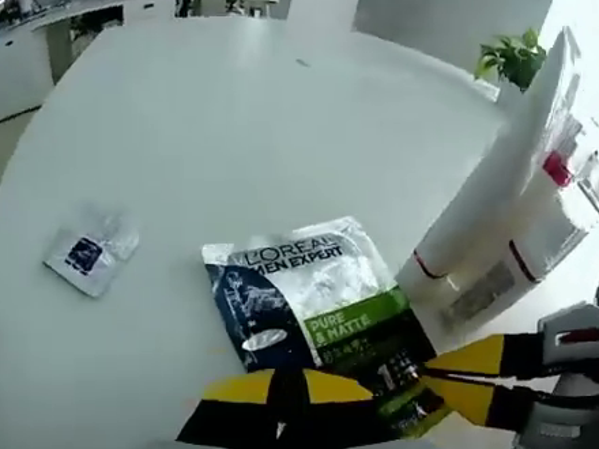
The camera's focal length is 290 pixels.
Prompt: Calculate the distance from the surface at (56, 230) to the surface at (312, 177). Answer in a sentence.
Response: Measured in 3D, the distance from the surface at (56, 230) to the surface at (312, 177) is 8.5 inches.

Prompt: How far from the camera would you say the surface at (147, 378) is? Answer in a sentence.
Response: From the viewpoint of this photo, the surface at (147, 378) is 4.7 inches away.

Prompt: Depth to the surface at (448, 444), please. Answer in a sentence.
Response: Along the camera's viewing axis, the surface at (448, 444) is 4.8 inches out.

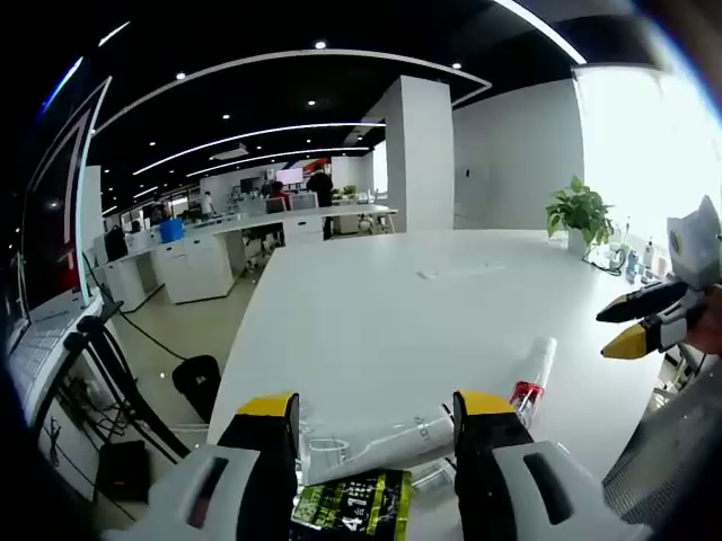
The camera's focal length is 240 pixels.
Prompt: Calculate the distance from the surface at (366, 176) to the surface at (387, 102). Answer in a sentence.
Response: Measured in 3D, the distance from the surface at (366, 176) to the surface at (387, 102) is 99.9 inches.

Prompt: How far from the camera would you say the surface at (440, 117) is? Answer in a sentence.
Response: From the viewpoint of this photo, the surface at (440, 117) is 88.5 inches away.

Prompt: Depth to the surface at (332, 364), please. Answer in a sentence.
Response: Along the camera's viewing axis, the surface at (332, 364) is 13.0 inches out.

